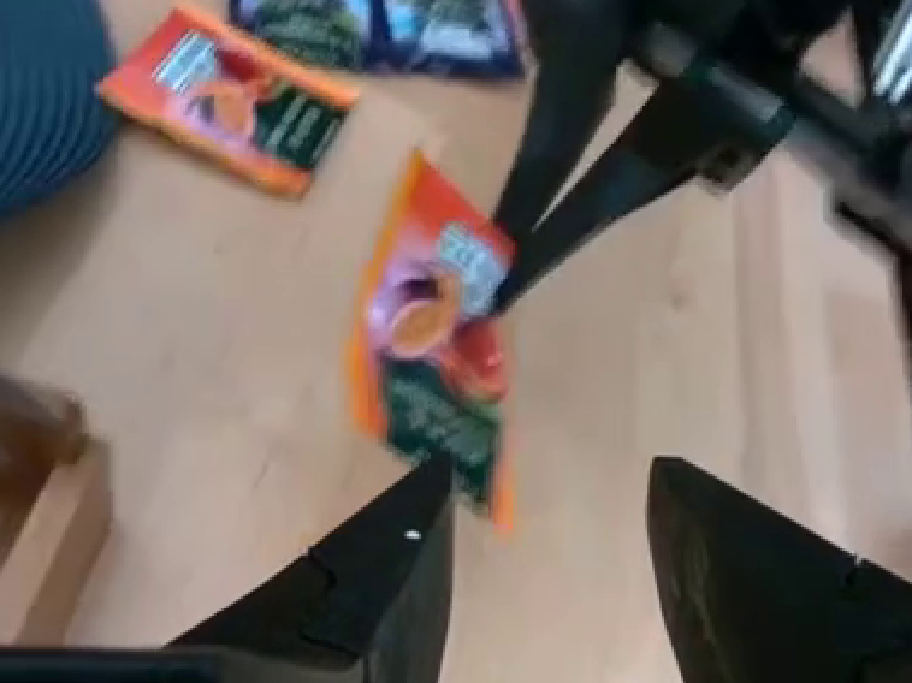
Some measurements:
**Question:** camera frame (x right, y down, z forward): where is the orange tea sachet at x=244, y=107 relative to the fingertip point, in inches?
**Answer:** (-3.5, -4.3, 6.9)

